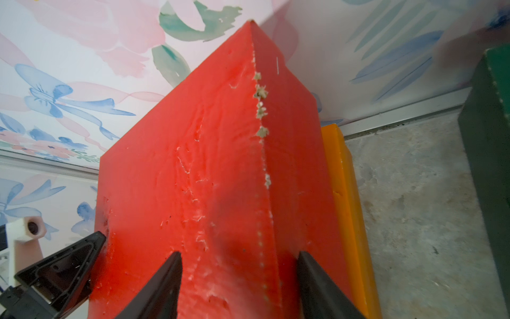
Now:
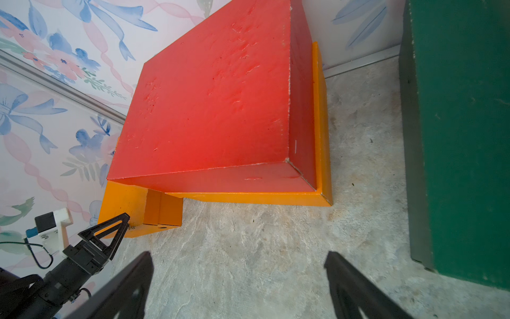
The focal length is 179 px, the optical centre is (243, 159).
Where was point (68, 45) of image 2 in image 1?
[50, 136]
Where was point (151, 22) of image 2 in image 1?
[126, 109]
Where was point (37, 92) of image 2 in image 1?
[32, 177]
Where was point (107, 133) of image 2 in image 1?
hidden
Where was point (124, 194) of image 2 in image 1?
hidden
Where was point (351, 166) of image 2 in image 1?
[408, 288]
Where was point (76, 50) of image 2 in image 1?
[60, 138]
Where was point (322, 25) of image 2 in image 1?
[338, 87]
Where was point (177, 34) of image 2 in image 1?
hidden
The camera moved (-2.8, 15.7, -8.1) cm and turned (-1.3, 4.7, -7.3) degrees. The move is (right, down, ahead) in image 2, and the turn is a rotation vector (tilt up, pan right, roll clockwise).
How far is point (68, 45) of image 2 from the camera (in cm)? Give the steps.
Same point in image 1: (50, 136)
Lens distortion: small, but non-square pixels can throw off triangulation
Depth ~ 47.0 cm
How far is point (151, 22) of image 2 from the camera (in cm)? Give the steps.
Same point in image 1: (126, 109)
Lens distortion: small, but non-square pixels can throw off triangulation
Depth ~ 38.8 cm
